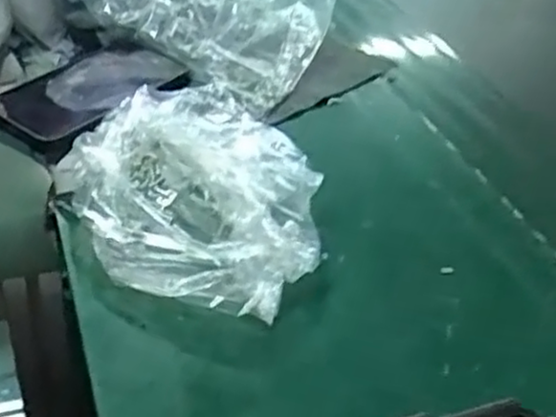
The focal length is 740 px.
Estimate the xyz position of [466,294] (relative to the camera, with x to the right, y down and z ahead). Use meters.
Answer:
(0.105, 0.048, 0.433)

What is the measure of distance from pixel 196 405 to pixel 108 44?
0.352 m

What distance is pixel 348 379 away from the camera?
1.213 feet

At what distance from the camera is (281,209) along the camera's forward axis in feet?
1.445

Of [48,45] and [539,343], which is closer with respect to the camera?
[539,343]

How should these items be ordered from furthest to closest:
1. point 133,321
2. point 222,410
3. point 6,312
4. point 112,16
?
point 112,16, point 6,312, point 133,321, point 222,410

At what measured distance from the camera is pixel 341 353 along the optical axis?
1.272ft

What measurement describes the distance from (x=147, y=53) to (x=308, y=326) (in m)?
0.299

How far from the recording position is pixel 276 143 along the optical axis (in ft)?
1.484

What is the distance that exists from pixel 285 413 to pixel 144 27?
0.367 m

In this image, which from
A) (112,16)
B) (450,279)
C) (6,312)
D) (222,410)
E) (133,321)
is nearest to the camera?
(222,410)

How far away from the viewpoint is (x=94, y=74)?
657 mm

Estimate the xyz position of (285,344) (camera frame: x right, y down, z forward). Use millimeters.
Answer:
(4, 71, 390)

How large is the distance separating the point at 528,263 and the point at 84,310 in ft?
0.858

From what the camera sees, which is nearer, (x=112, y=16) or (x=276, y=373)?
(x=276, y=373)

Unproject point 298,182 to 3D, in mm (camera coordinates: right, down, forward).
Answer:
(11, -15, 434)

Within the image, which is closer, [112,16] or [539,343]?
[539,343]

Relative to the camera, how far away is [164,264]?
0.405 m

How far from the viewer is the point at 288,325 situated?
0.400 m

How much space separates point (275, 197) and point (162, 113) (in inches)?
4.54

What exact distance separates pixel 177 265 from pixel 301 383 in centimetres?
9.2

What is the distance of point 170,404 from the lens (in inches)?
13.70

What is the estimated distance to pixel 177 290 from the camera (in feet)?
1.307
